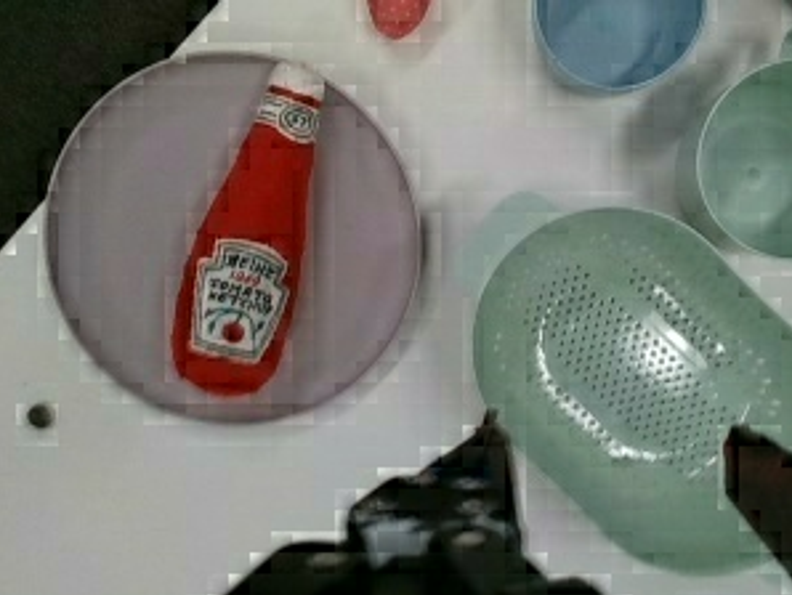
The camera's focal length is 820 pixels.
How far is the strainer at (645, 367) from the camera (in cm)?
53.0
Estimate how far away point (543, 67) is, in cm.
58.6
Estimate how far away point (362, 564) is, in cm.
10.5
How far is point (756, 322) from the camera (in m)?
0.53
